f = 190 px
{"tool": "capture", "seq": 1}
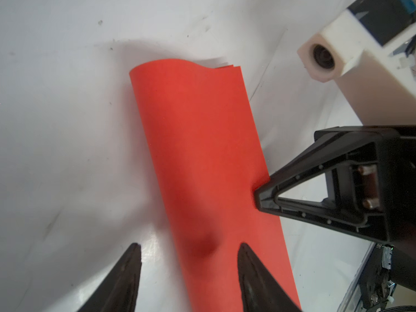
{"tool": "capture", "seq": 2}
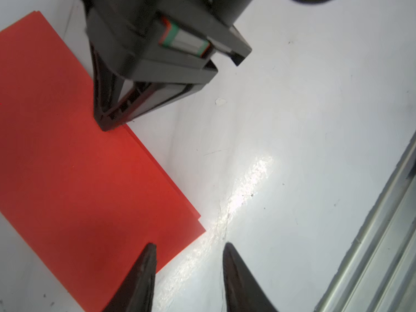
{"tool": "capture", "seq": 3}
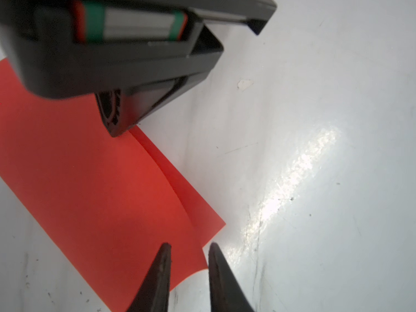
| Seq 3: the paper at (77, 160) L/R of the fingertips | Left. |
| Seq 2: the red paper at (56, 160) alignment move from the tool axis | Left: 0.10 m, then up: 0.02 m. |
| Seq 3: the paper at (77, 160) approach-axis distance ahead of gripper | 0.06 m. |
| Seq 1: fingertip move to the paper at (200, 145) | Right: 0.01 m, then up: 0.04 m, then forward: 0.04 m. |
